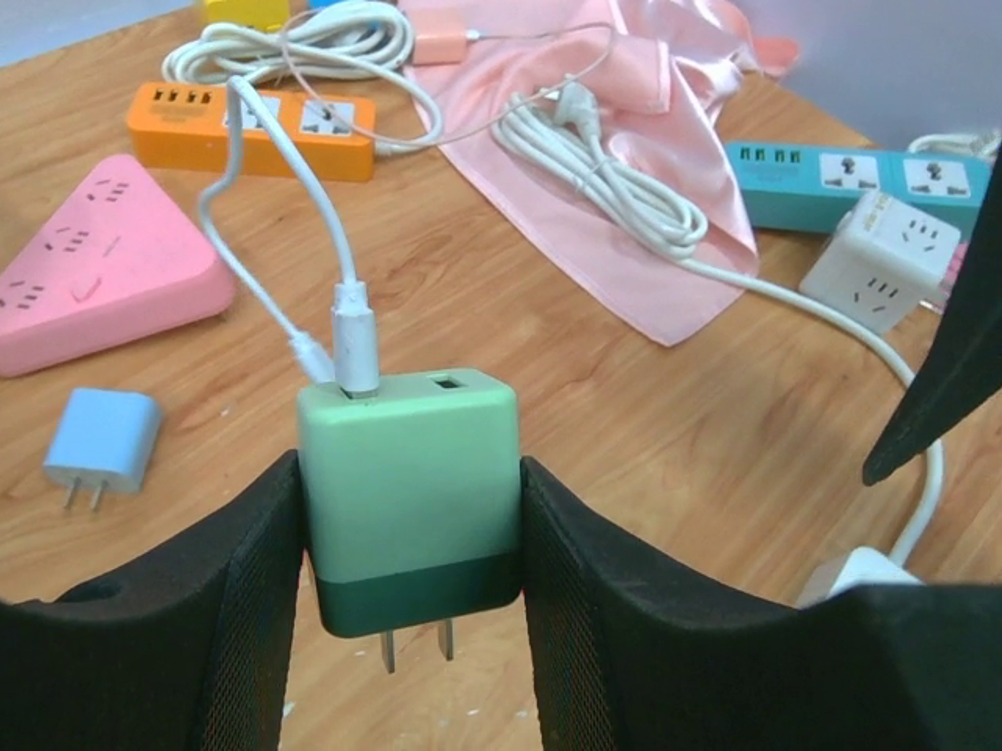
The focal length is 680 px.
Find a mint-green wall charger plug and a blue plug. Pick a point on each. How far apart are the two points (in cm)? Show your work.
Mint-green wall charger plug: pixel (409, 449), depth ≈ 11.9 cm
Blue plug: pixel (100, 449), depth ≈ 30.9 cm
Gap in the image plane ≈ 14.5 cm
Depth gap = 30.9 − 11.9 = 19.0 cm
Distance = √(gap in the image plane² + depth gap²) = √(14.5² + 19.0²) = 23.9 cm
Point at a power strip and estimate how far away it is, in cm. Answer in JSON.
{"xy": [179, 110], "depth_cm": 43.7}
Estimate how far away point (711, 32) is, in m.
0.567
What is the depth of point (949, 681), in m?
0.032
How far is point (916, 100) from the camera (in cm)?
54.1
